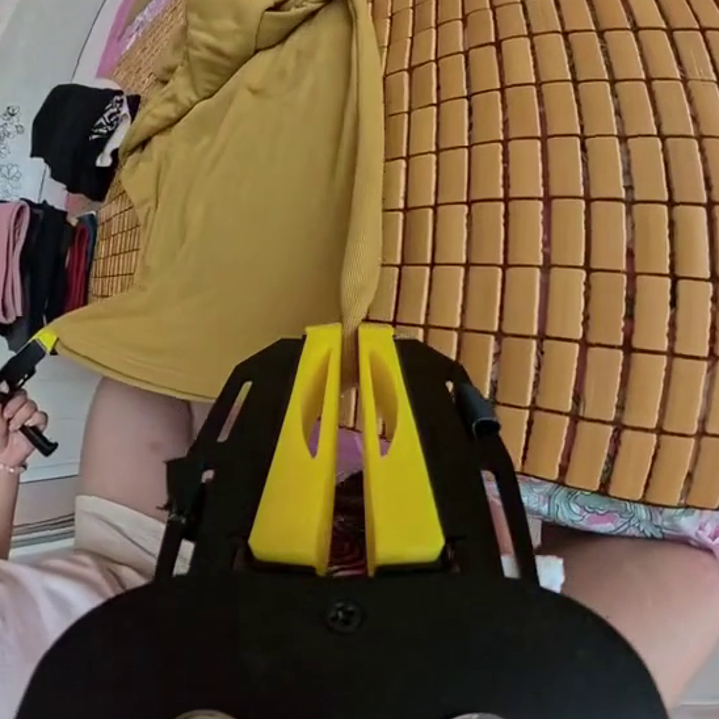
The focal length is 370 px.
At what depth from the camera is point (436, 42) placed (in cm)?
22.3

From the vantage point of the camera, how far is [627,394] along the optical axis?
6.87 inches

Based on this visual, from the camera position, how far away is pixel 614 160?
166 mm

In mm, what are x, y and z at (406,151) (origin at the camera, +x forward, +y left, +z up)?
(246, -36, 154)

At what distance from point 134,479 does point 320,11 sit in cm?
64.0

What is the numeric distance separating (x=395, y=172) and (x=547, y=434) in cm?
20.8

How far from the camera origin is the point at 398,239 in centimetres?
25.3

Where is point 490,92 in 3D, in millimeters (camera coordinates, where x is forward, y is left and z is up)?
(204, -93, 182)

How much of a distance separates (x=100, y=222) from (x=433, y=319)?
83.5cm

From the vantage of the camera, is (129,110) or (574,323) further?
(129,110)

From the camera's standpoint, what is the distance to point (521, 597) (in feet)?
0.159

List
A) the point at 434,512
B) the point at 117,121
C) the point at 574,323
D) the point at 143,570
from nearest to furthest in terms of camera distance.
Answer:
the point at 434,512, the point at 574,323, the point at 143,570, the point at 117,121

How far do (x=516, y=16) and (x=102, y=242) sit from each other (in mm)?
840

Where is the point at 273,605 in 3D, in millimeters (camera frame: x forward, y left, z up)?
(48, 13, -37)

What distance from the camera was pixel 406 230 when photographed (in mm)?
250

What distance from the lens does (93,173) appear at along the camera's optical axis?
23.63 inches

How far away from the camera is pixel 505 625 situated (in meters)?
0.045

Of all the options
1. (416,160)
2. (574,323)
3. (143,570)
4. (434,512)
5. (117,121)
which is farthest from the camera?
(117,121)

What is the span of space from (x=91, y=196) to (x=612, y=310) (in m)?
0.940

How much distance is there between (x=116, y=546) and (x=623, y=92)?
666 millimetres

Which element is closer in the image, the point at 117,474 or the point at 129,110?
the point at 117,474

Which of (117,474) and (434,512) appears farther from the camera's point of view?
(117,474)

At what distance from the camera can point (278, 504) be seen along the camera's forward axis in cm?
6.8
